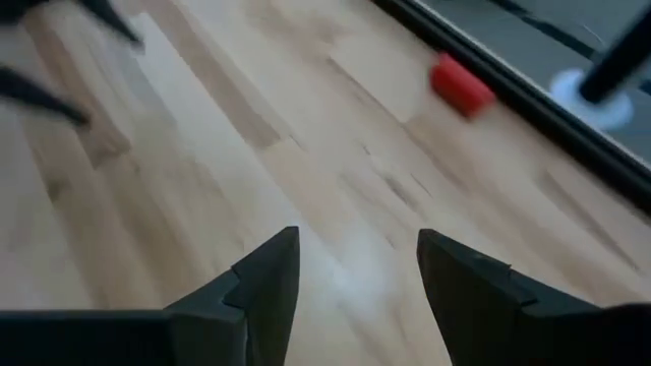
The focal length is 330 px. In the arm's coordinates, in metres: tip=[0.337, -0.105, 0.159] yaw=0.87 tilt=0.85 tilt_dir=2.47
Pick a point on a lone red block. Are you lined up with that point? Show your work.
Lone red block: at (462, 83)
Spot straight below the gripper: (353, 309)
Gap right in the picture ≈ 0.111 m
Gap up in the picture ≈ 0.202 m
Picture right, in the arm's axes = (cos(yaw), sin(yaw)) = (cos(0.87), sin(0.87)) = (0.645, 0.764)
Picture up, in the arm's axes = (-sin(yaw), cos(yaw)) = (-0.764, 0.645)
Move = gap right × picture right + gap up × picture up = 0.111 × (0.645, 0.764) + 0.202 × (-0.764, 0.645) = (-0.083, 0.215) m
Target = tip + move = (0.337, -0.105) + (-0.083, 0.215) = (0.254, 0.110) m
Distance to move = √((-0.083)² + 0.215²) = 0.230 m
Lined up (within 0.02 m)? 0.230 ≥ 0.02, so no
